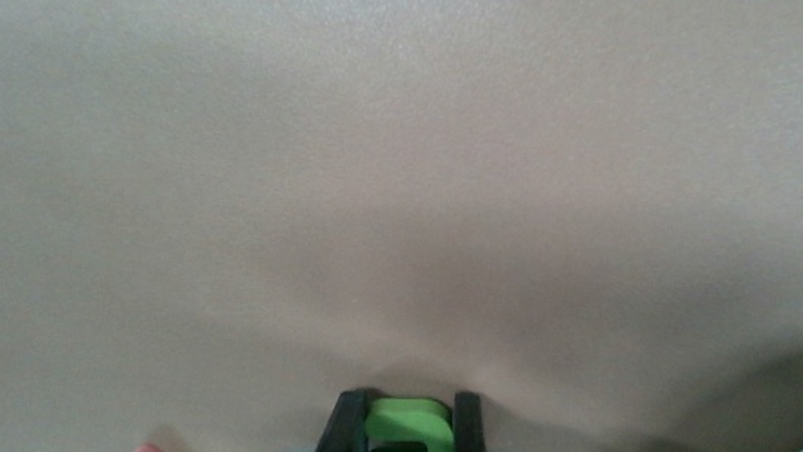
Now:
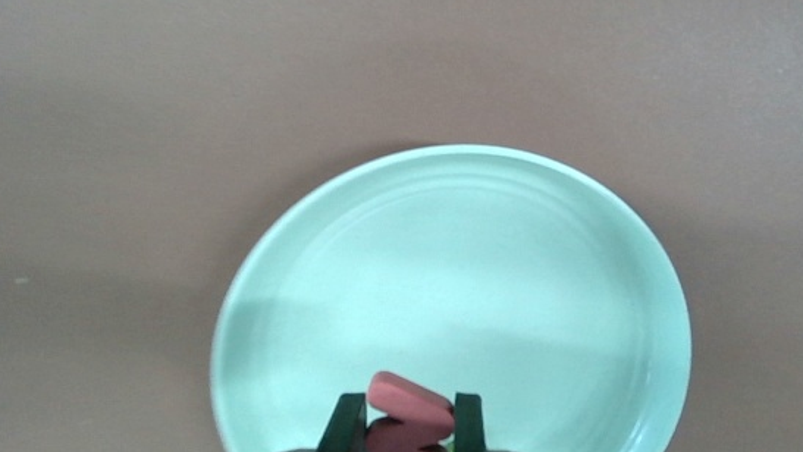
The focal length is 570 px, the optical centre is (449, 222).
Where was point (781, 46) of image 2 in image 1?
out of view
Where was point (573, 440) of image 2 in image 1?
out of view
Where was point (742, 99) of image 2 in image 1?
out of view
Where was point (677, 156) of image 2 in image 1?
out of view
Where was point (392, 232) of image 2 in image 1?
out of view
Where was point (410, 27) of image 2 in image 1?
out of view
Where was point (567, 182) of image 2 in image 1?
out of view
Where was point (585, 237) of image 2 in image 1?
out of view
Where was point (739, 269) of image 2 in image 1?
out of view
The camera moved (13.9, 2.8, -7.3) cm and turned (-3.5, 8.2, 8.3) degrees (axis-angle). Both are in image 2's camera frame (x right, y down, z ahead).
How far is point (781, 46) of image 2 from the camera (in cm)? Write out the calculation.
Match in image 1: out of view, so can't triangulate
Depth ≈ 23.8 cm
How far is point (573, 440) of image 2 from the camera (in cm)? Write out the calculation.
Match in image 1: out of view, so can't triangulate
Depth ≈ 26.5 cm
